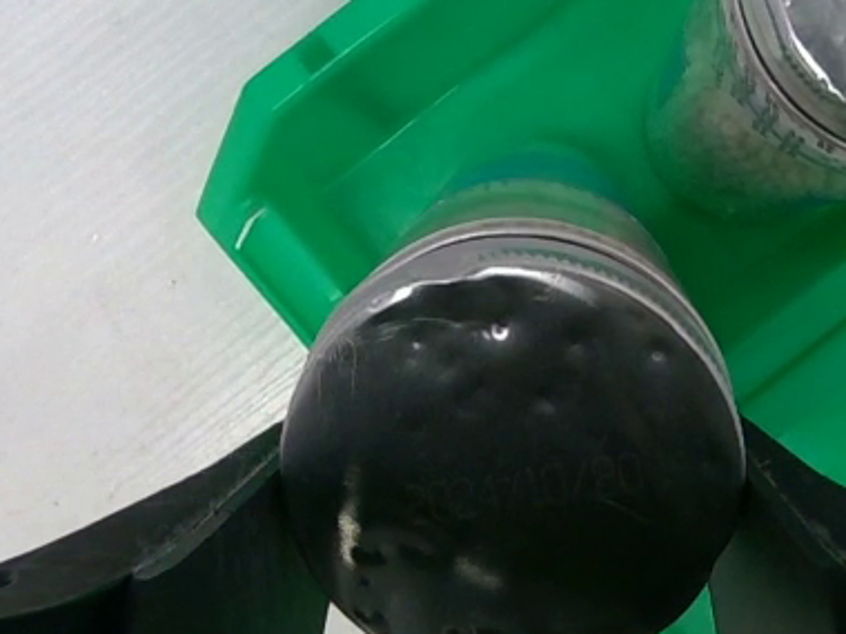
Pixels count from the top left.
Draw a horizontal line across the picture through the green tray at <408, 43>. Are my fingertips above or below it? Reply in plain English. In the picture, the fingertips are below the green tray at <408, 43>.
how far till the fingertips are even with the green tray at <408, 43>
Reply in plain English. The forward distance from the fingertips along the approach axis to the green tray at <408, 43> is 10 centimetres.
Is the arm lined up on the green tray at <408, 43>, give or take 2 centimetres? No.
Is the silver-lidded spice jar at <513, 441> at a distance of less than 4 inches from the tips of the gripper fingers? Yes.
